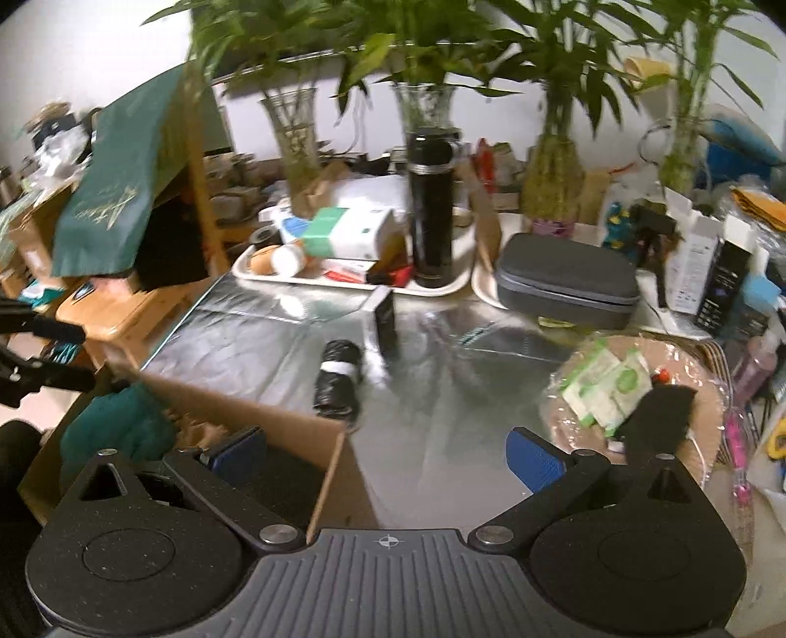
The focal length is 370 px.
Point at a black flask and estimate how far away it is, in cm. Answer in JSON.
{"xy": [432, 149], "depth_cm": 42.1}
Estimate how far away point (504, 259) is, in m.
0.487
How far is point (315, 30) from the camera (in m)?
0.426
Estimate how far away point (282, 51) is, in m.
0.490
